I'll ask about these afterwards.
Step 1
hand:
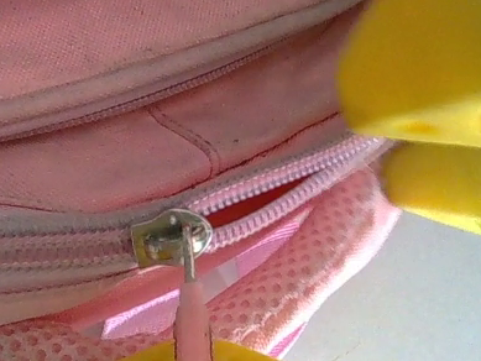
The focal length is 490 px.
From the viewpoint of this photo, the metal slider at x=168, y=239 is 4 inches away.
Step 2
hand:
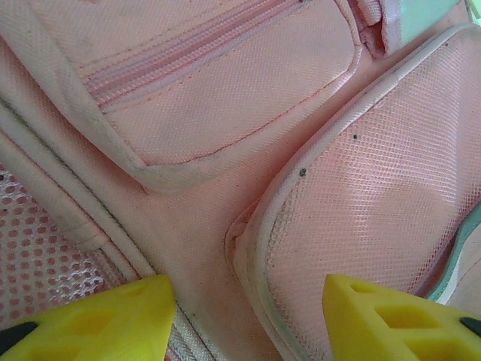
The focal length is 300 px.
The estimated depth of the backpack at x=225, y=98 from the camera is 4 inches.
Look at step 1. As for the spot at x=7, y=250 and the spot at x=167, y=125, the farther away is the spot at x=167, y=125.
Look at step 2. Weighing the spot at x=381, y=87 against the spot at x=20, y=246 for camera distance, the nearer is the spot at x=20, y=246.
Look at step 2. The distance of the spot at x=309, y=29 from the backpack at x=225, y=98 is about 2 inches.
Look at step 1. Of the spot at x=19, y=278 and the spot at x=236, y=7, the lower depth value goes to the spot at x=19, y=278.
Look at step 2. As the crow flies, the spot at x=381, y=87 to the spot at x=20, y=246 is 6 inches.
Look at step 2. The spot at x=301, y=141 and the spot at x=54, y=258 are 4 inches apart.
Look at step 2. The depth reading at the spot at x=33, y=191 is 3 inches.
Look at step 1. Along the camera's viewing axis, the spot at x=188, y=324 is 3 inches out.
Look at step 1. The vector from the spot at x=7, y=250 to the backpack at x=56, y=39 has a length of 2 inches.
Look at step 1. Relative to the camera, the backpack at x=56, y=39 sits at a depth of 4 inches.
